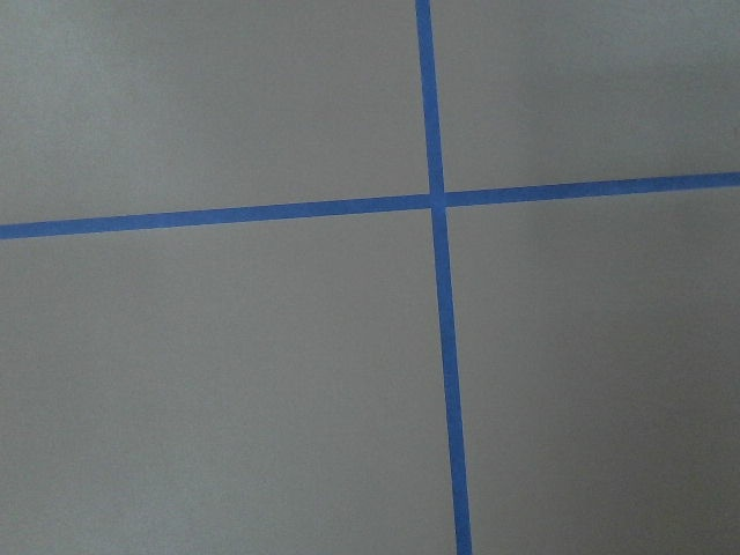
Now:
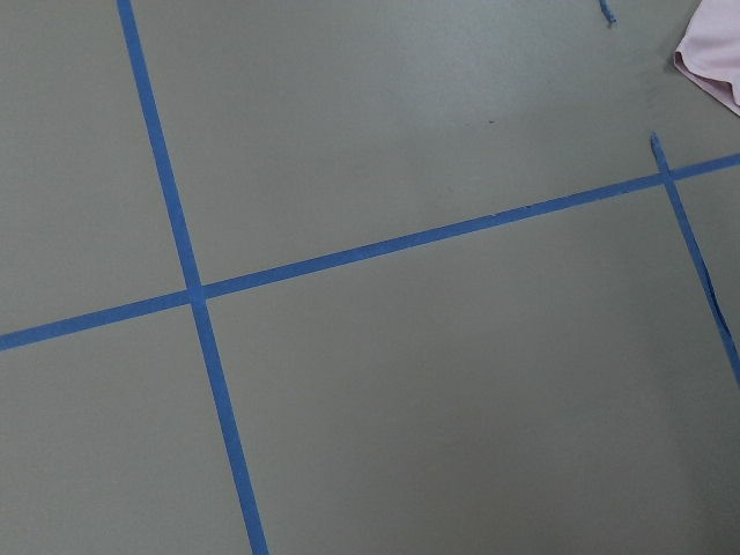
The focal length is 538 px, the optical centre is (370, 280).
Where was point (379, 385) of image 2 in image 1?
[610, 333]
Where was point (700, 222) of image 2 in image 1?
out of view
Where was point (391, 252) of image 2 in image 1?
[652, 192]
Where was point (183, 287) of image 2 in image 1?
[426, 190]
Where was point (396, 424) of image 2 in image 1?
[619, 377]
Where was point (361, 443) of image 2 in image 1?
[578, 387]
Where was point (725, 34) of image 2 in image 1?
out of view
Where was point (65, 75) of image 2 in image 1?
out of view
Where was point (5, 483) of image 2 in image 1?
[240, 344]
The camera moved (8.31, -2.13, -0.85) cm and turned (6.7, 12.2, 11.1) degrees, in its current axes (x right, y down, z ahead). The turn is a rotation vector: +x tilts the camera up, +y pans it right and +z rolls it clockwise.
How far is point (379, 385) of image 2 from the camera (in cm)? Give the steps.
In image 1: (610, 333)
Lens distortion: small
Without the rotation = (610, 333) rotated by (-6.7, -12.2, -11.1) degrees = (497, 357)
Disparity in x = 497 - 379 = 118 px
Pixels from centre = 497 - 370 = 127 px
Depth = (focal length * move right - pixels from centre * move ahead) / disparity = (538 * 8.31 - 127 * (-0.85)) / 118 = (4470.78 - (-107.95)) / 118 = 4578.73 / 118 = 38.8 cm
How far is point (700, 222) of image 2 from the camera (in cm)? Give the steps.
In image 1: out of view, so can't triangulate
Depth: about 46.5 cm
